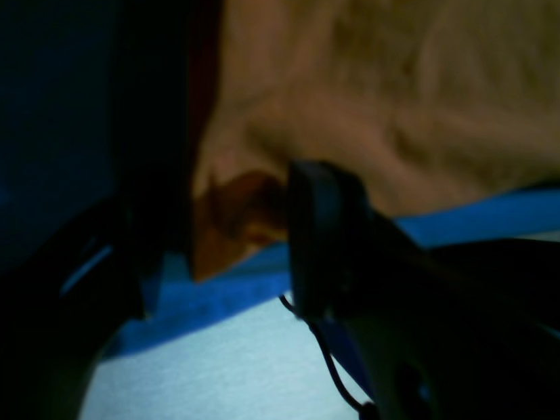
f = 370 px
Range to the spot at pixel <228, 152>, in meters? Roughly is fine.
about 0.11 meters
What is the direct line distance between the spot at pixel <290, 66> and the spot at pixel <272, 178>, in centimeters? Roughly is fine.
about 4 centimeters
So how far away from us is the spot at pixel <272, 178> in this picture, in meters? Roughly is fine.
about 0.12 meters
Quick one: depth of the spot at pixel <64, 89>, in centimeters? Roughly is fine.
about 10 centimeters
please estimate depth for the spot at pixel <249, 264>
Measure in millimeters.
about 139 millimeters
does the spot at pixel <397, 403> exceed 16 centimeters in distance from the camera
no
